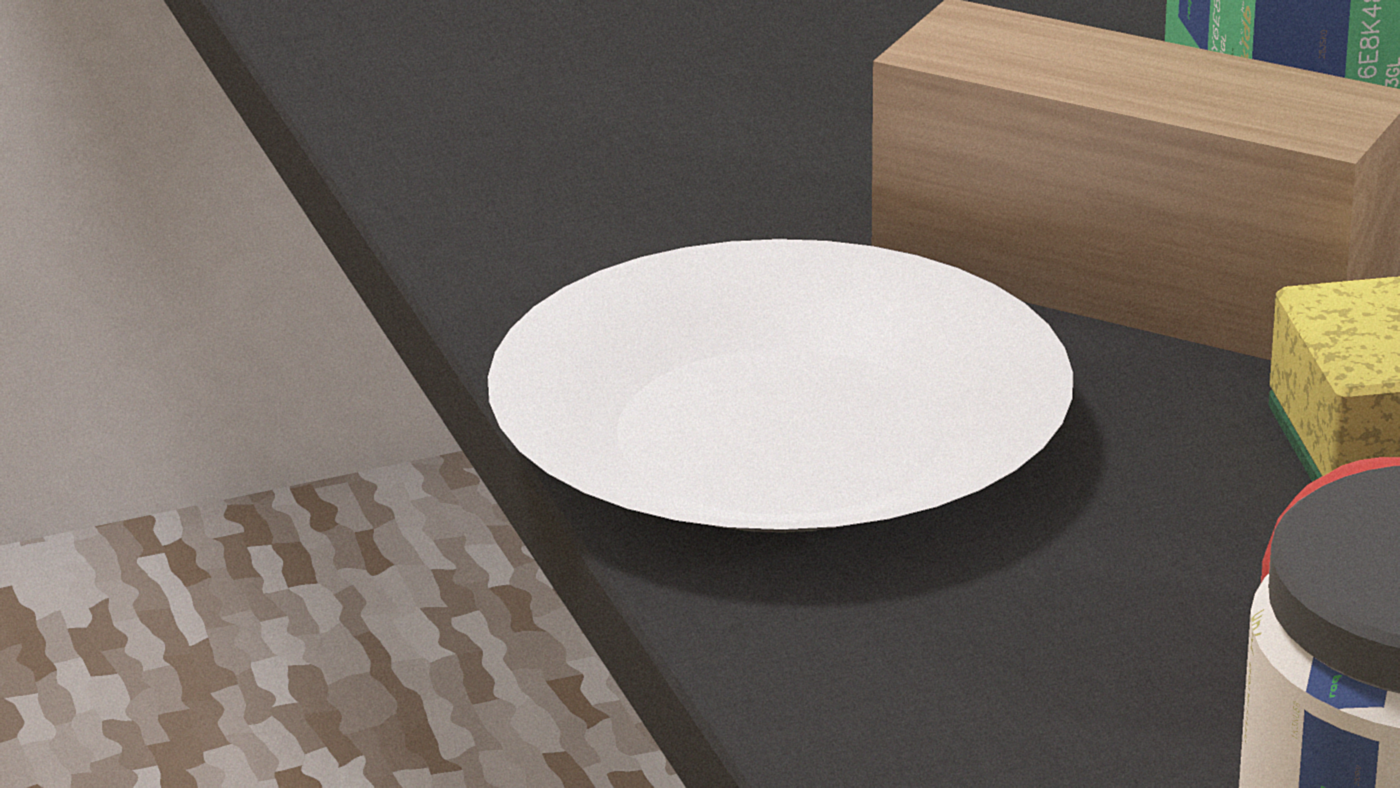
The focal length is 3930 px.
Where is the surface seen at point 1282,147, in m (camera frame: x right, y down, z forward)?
(0.171, -0.072, 1.151)

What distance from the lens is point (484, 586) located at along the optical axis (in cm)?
234.3

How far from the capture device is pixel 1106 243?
3.921 ft

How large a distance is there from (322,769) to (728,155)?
94.3cm

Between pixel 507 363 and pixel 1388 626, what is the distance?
369 mm

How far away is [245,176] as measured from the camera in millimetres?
2335

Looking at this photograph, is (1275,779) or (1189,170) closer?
(1275,779)

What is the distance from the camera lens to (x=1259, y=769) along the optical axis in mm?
886

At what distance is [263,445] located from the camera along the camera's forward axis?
7.959 feet

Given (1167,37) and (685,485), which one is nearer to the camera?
(685,485)

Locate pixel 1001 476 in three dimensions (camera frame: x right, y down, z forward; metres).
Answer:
(0.083, 0.023, 1.086)

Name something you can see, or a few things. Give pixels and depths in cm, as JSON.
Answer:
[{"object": "plate", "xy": [780, 384], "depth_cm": 116.9}]

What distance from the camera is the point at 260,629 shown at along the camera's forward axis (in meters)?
2.306

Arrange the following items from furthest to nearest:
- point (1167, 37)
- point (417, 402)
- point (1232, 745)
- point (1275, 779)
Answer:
1. point (417, 402)
2. point (1167, 37)
3. point (1232, 745)
4. point (1275, 779)

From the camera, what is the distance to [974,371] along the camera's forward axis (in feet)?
3.807

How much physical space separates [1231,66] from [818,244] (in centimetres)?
13.7

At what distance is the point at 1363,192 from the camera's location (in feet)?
3.788

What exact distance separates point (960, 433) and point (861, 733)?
0.146m
